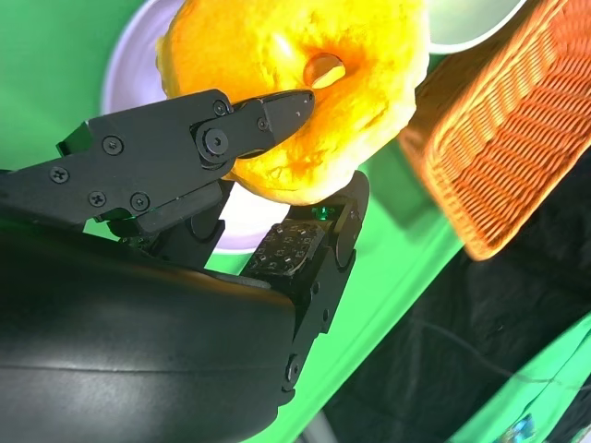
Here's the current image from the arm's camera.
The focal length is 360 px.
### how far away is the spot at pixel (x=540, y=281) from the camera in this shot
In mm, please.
737 mm, roughly.

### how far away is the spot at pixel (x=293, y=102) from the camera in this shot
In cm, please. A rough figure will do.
The depth is 12 cm.

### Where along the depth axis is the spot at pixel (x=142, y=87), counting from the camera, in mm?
About 214 mm.

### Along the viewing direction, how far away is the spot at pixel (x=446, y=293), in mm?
762 mm, roughly.

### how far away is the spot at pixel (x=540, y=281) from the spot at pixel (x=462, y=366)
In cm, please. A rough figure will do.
24 cm or so.

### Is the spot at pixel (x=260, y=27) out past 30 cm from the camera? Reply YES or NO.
NO.

